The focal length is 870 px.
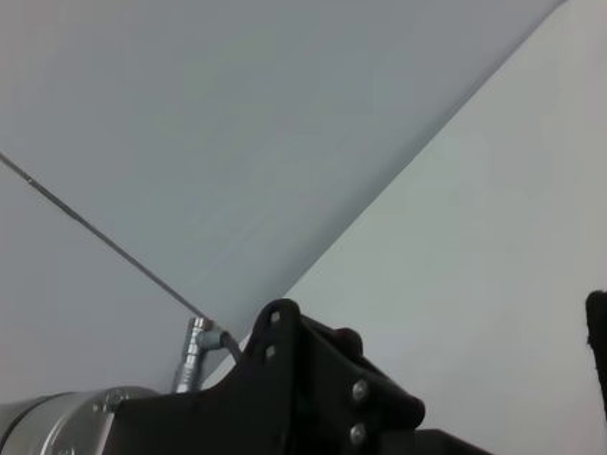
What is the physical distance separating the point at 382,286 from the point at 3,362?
28.8cm

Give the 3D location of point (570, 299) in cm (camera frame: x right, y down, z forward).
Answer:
(15.2, 4.1, 50.3)

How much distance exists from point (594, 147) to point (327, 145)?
21.2 cm

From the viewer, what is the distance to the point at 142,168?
0.639m

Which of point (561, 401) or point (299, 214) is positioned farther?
point (299, 214)

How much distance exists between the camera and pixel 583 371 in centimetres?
46.6

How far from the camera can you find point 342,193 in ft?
2.368

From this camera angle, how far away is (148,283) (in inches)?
26.79

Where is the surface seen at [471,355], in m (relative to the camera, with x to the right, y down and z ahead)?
(0.102, 0.077, 0.535)

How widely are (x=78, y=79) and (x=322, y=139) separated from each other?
0.658 feet

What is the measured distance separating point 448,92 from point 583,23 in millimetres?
117

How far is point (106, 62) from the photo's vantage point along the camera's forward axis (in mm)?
598

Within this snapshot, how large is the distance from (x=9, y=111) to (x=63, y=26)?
0.224 feet

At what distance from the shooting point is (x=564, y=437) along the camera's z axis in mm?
450

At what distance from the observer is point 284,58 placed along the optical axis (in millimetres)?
653

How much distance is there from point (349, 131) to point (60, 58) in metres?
0.237

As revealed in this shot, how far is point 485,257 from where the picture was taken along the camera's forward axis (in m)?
0.578

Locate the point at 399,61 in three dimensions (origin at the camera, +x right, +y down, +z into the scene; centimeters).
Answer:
(7.7, -13.4, 69.6)

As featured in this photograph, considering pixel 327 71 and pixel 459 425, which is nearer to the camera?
pixel 459 425

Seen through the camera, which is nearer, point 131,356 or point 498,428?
point 498,428

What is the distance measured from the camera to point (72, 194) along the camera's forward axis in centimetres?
62.4
